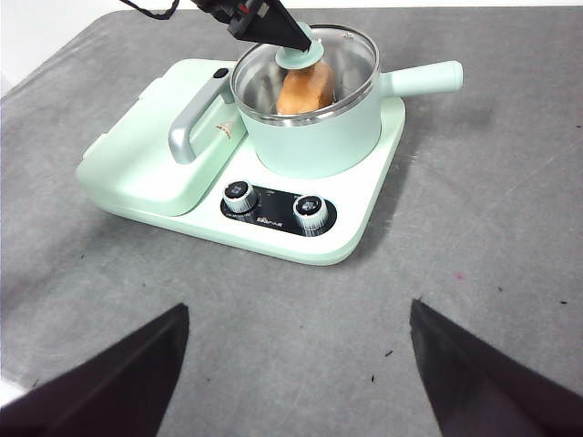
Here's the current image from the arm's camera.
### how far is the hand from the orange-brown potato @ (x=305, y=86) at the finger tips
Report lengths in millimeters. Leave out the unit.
339

